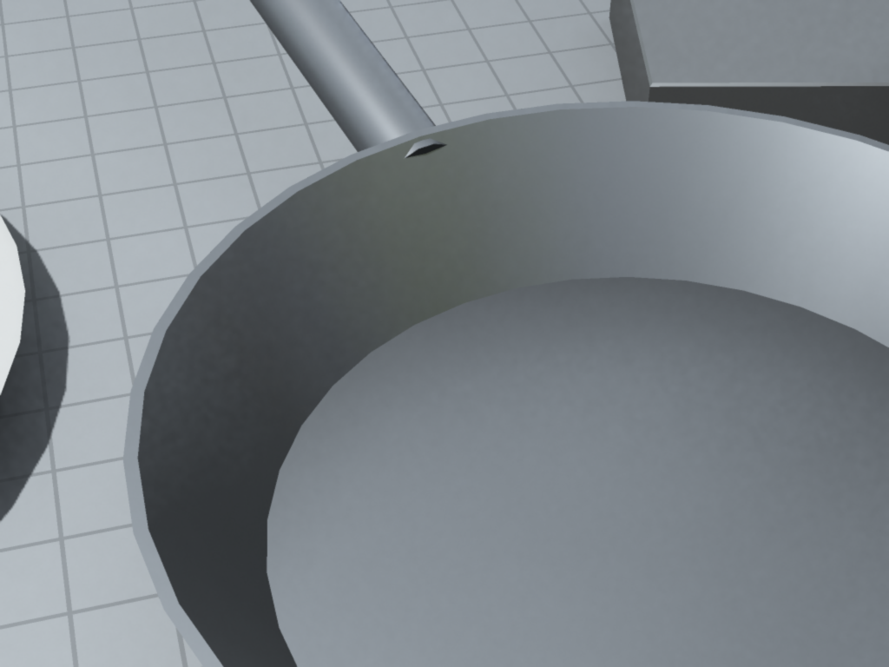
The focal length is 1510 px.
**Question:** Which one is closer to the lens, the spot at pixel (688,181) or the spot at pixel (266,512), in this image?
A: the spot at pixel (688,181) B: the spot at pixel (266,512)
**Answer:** B

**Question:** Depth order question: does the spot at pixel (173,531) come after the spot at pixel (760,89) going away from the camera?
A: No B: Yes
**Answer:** A

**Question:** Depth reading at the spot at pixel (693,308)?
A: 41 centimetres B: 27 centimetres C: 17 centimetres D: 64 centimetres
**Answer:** A

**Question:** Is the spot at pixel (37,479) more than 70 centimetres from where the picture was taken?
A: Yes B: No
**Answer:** B

